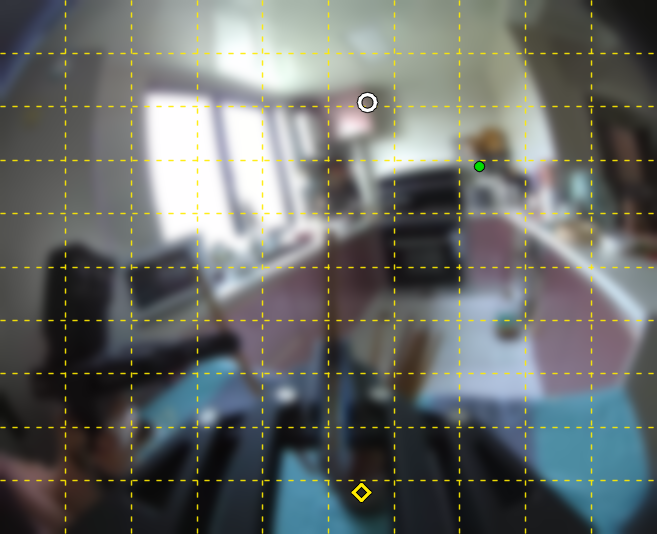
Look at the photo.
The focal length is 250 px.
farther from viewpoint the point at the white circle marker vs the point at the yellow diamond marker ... point at the white circle marker
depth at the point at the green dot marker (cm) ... 207
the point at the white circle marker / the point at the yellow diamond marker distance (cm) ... 289
